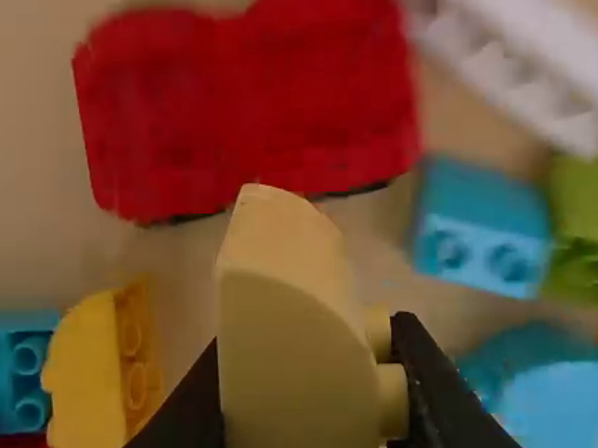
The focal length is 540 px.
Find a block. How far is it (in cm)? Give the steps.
Position in the image: (484, 222)
Endpoints: (418, 211), (549, 246)
Size in pixels = √((549 − 418)² + (246 − 211)²) = 136 px
Real size ≈ 3.5 cm
Depth = focal length × real size / size in pixels = 540 × 3.5 / 136 = 13.9 cm
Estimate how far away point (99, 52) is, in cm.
15.0
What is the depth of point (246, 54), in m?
0.148
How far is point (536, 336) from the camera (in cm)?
16.2
